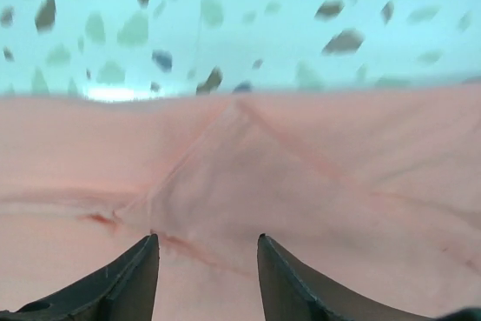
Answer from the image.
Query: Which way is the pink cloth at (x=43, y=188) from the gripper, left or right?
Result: Left for the pink cloth at (x=43, y=188).
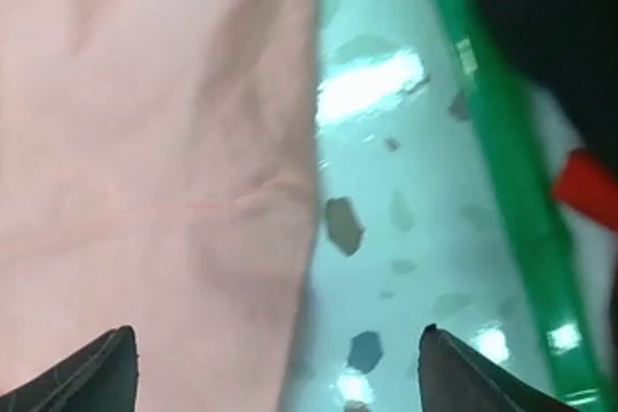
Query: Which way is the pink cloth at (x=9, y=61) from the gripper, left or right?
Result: Left for the pink cloth at (x=9, y=61).
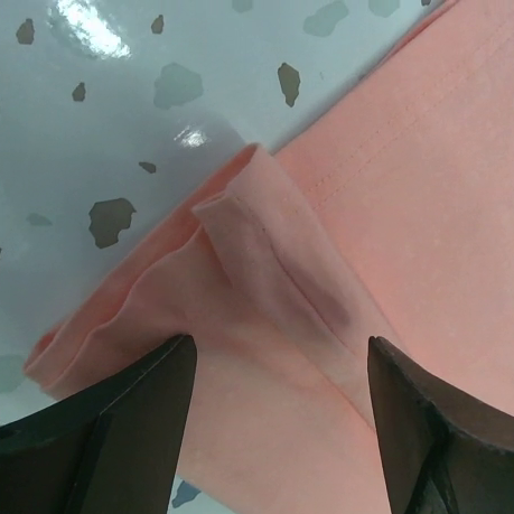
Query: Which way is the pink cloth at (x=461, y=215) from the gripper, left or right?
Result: Right for the pink cloth at (x=461, y=215).
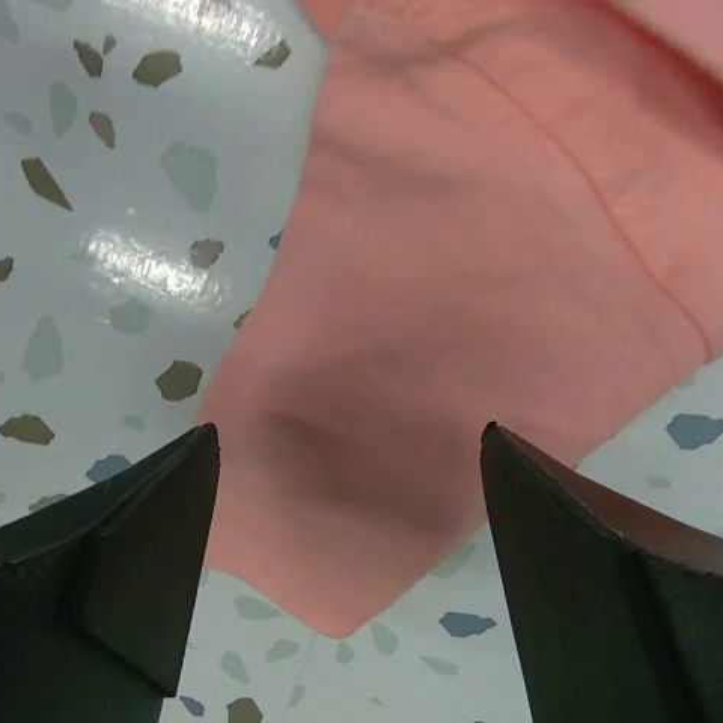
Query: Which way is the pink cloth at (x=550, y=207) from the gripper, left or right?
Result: Right for the pink cloth at (x=550, y=207).
